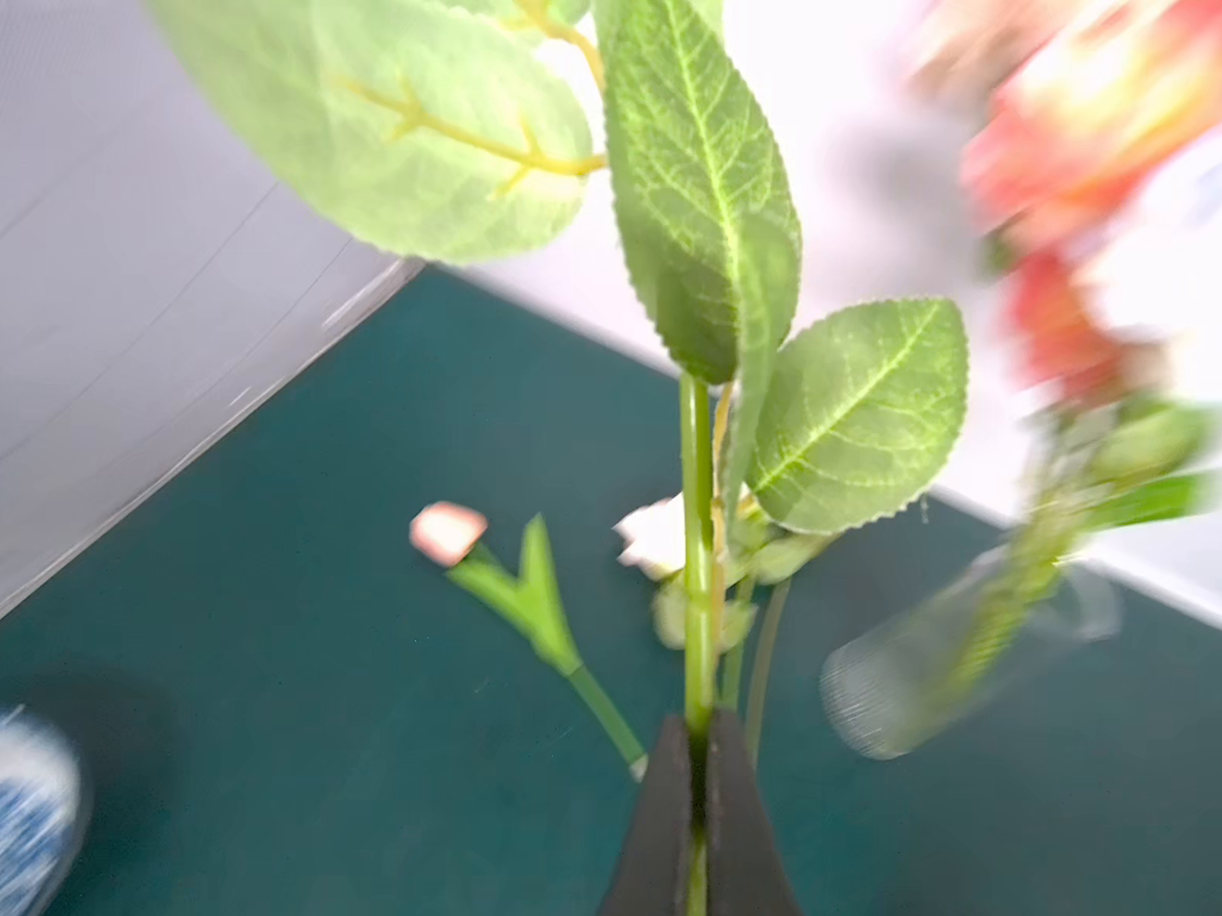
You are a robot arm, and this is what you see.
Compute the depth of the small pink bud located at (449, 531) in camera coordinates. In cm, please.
It's 41.8 cm away.
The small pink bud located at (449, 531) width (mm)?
Something like 50 mm.
